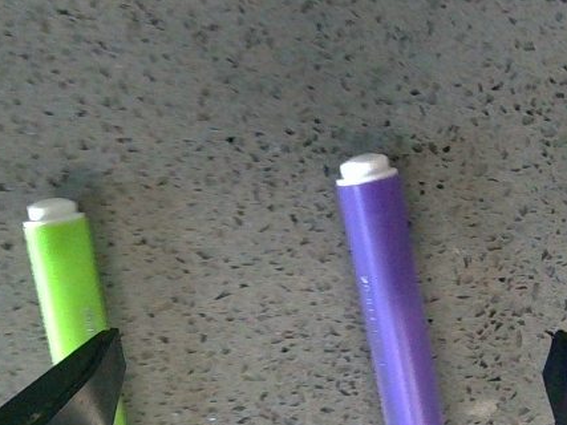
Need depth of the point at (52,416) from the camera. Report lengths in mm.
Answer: Approximately 72mm
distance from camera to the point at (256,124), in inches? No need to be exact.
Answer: Approximately 5in
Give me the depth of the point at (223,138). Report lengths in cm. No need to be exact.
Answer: Approximately 14cm
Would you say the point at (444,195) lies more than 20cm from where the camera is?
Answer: Nope
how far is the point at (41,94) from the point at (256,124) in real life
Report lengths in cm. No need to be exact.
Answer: Approximately 6cm
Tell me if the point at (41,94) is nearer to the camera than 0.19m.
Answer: Yep
